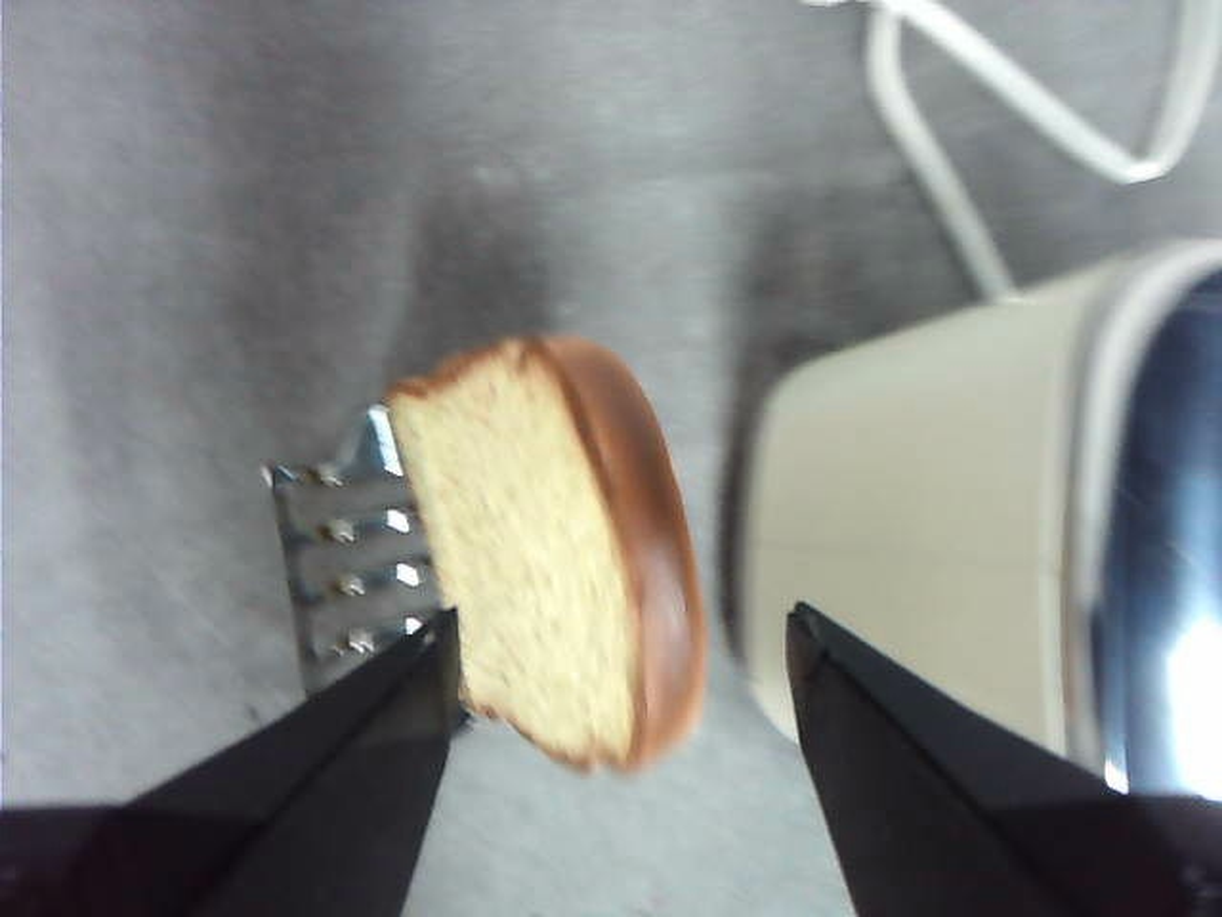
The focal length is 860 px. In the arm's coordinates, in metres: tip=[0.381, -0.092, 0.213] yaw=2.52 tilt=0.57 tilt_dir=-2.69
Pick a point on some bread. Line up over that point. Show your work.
Bread: at (554, 556)
Going straight down, the gripper lands at: (521, 632)
Gap right in the image: about 0.004 m
Gap up in the image: about 0.018 m
Image right, in the arm's axes = (cos(yaw), sin(yaw)) = (cos(2.52), sin(2.52)) = (-0.813, 0.582)
Image up, in the arm's axes = (-sin(yaw), cos(yaw)) = (-0.582, -0.813)
Move = gap right * image right + gap up * image up = 0.004 * (-0.813, 0.582) + 0.018 * (-0.582, -0.813) = (-0.014, -0.012) m
Goal = tip + move = (0.381, -0.092) + (-0.014, -0.012) = (0.367, -0.104) m
Distance to move = sqrt((-0.014)^2 + (-0.012)^2) = 0.018 m
Lined up already (within 0.02 m)? 0.018 < 0.02, so yes
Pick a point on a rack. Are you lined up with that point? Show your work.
Rack: at (346, 564)
Going straight down, the gripper lands at: (521, 632)
Gap right in the image: about -0.043 m
Gap up in the image: about 0.019 m
Image right, in the arm's axes = (cos(yaw), sin(yaw)) = (cos(2.52), sin(2.52)) = (-0.813, 0.582)
Image up, in the arm's axes = (-sin(yaw), cos(yaw)) = (-0.582, -0.813)
Move = gap right * image right + gap up * image up = -0.043 * (-0.813, 0.582) + 0.019 * (-0.582, -0.813) = (0.024, -0.040) m
Goal = tip + move = (0.381, -0.092) + (0.024, -0.040) = (0.405, -0.132) m
Distance to move = sqrt(0.024^2 + (-0.040)^2) = 0.047 m
Lined up (within 0.02 m)? 0.047 >= 0.02, so no
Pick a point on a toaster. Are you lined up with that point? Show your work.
Toaster: at (957, 556)
Going straight down, the gripper lands at: (521, 632)
Gap right in the image: about 0.097 m
Gap up in the image: about 0.017 m
Image right, in the arm's axes = (cos(yaw), sin(yaw)) = (cos(2.52), sin(2.52)) = (-0.813, 0.582)
Image up, in the arm's axes = (-sin(yaw), cos(yaw)) = (-0.582, -0.813)
Move = gap right * image right + gap up * image up = 0.097 * (-0.813, 0.582) + 0.017 * (-0.582, -0.813) = (-0.089, 0.043) m
Goal = tip + move = (0.381, -0.092) + (-0.089, 0.043) = (0.292, -0.049) m
Distance to move = sqrt((-0.089)^2 + 0.043^2) = 0.099 m
Lined up (within 0.02 m)? 0.099 >= 0.02, so no
